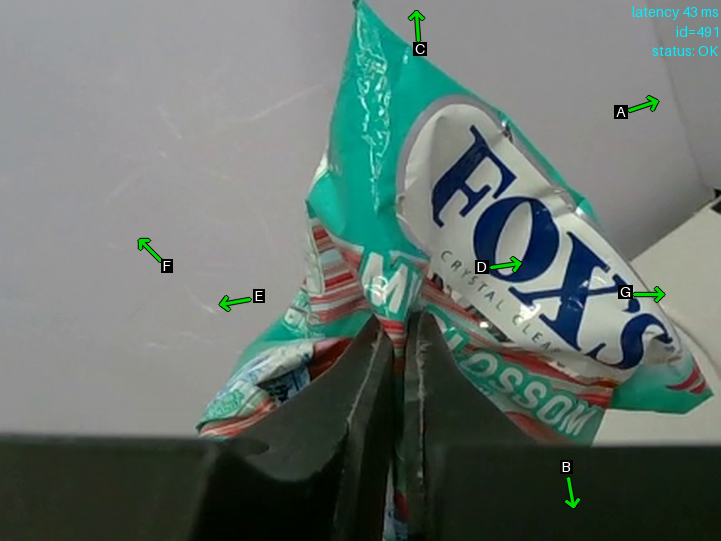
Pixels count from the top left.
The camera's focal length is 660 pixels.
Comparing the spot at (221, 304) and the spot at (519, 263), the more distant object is the spot at (221, 304).
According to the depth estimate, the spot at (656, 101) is 64.1 centimeters from the camera.
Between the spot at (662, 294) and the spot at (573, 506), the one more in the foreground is the spot at (573, 506).
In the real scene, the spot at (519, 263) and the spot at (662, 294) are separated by 53.7 centimeters, point to point.
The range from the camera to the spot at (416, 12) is 54.1 centimeters.
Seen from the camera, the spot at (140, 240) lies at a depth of 56.9 centimeters.
